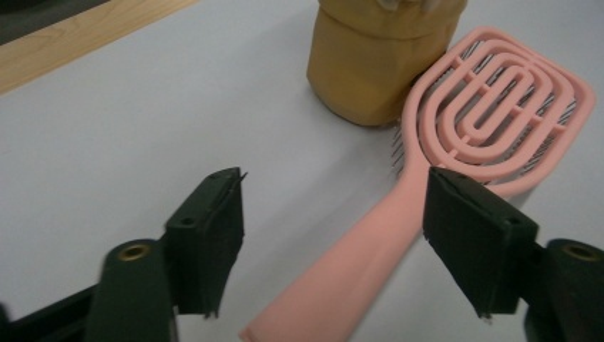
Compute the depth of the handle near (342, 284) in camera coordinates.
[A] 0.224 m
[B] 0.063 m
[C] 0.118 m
[C] 0.118 m
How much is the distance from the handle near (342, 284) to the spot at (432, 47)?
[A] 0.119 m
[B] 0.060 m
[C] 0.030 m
[A] 0.119 m
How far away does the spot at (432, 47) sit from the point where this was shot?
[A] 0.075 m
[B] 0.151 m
[B] 0.151 m
